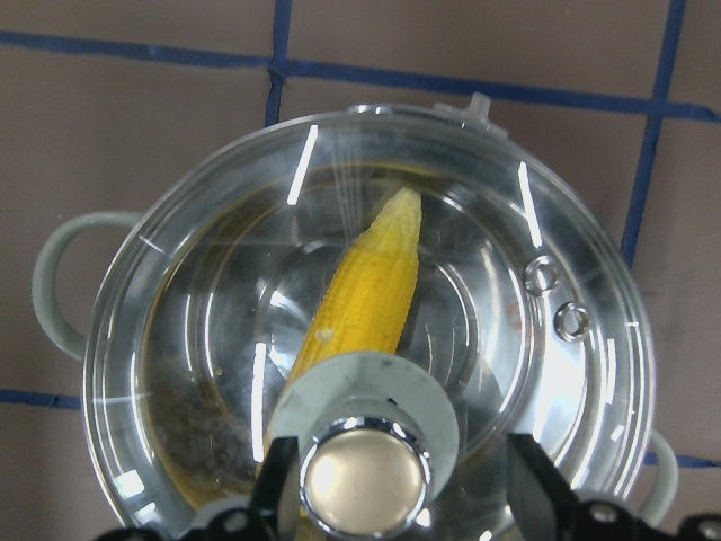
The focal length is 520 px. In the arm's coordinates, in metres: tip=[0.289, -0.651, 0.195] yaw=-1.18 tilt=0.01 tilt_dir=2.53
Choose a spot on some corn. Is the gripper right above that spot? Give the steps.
Corn: at (362, 315)
Spot straight below the gripper: (400, 455)
Error right in the image ≈ -0.013 m
Error up in the image ≈ 0.024 m
Image right, in the arm's axes = (cos(yaw), sin(yaw)) = (cos(-1.18), sin(-1.18)) = (0.381, -0.925)
Image up, in the arm's axes = (-sin(yaw), cos(yaw)) = (0.925, 0.381)
Move = error right × image right + error up × image up = -0.013 × (0.381, -0.925) + 0.024 × (0.925, 0.381) = (0.017, 0.021) m
Target = tip + move = (0.289, -0.651) + (0.017, 0.021) = (0.306, -0.630) m
Distance to move = √(0.017² + 0.021²) = 0.027 m
Lined up (within 0.02 m)? 0.027 ≥ 0.02, so no
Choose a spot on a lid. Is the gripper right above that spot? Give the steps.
Lid: at (526, 324)
Spot straight below the gripper: (400, 455)
Error right in the image ≈ 0.077 m
Error up in the image ≈ 0.011 m
Image right, in the arm's axes = (cos(yaw), sin(yaw)) = (cos(-1.18), sin(-1.18)) = (0.381, -0.925)
Image up, in the arm's axes = (-sin(yaw), cos(yaw)) = (0.925, 0.381)
Move = error right × image right + error up × image up = 0.077 × (0.381, -0.925) + 0.011 × (0.925, 0.381) = (0.040, -0.067) m
Target = tip + move = (0.289, -0.651) + (0.040, -0.067) = (0.329, -0.718) m
Distance to move = √(0.040² + (-0.067)²) = 0.078 m
Lined up (within 0.02 m)? 0.078 ≥ 0.02, so no
